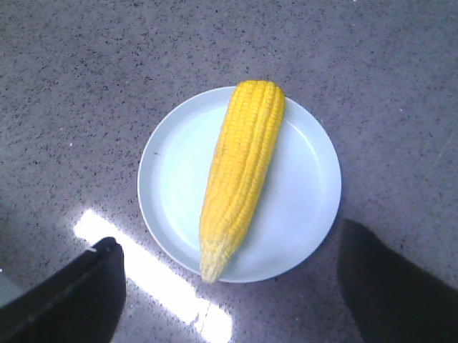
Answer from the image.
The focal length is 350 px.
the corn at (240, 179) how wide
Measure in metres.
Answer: About 0.05 m, judging by the image.
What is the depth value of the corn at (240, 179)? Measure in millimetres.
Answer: 291 mm, roughly.
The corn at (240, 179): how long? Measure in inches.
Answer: About 7 in.
